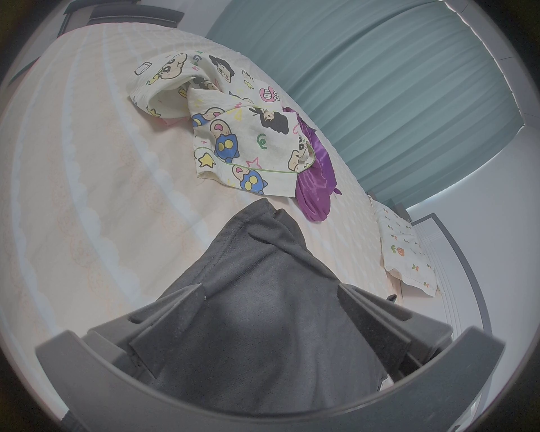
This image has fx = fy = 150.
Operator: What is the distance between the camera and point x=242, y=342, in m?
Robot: 0.102m
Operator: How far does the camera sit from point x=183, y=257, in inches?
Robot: 4.3in
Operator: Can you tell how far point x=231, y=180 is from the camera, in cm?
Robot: 17.6cm
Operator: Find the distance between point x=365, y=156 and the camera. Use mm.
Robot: 1149mm
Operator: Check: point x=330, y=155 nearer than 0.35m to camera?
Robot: No
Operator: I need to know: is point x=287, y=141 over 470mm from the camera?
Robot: No
